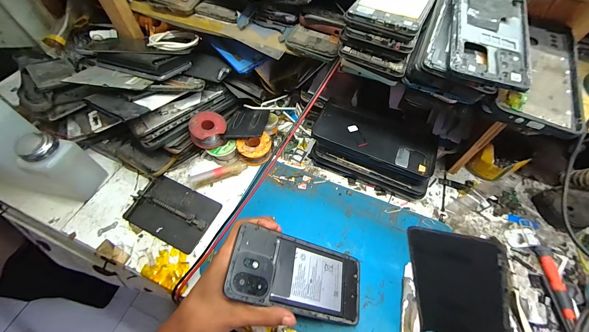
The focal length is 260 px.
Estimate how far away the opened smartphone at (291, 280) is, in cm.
28.2
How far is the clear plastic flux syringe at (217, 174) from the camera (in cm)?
39.2
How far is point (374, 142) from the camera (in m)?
0.356
